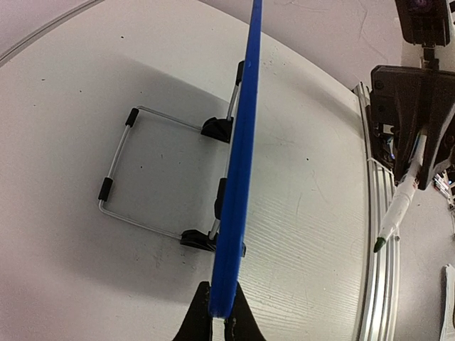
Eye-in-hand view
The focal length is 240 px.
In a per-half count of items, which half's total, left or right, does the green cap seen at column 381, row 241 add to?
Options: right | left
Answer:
right
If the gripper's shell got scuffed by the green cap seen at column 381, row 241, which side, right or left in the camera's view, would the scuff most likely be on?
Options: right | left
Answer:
right
